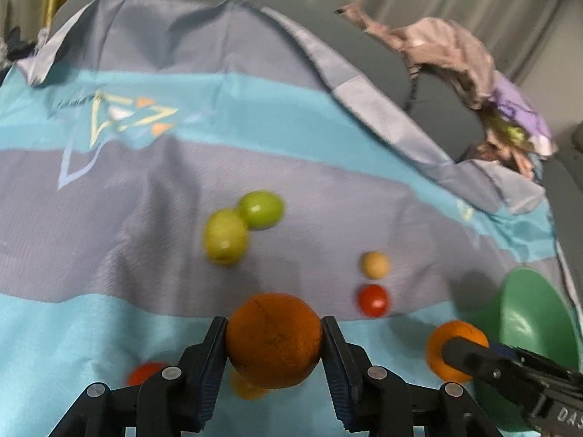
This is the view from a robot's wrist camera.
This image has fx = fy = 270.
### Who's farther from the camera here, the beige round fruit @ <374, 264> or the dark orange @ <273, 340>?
the beige round fruit

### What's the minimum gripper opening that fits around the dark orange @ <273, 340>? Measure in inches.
1.5 in

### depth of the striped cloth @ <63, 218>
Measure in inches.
6.7 in

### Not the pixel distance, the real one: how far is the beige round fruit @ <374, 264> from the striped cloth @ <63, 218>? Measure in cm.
28.0 cm

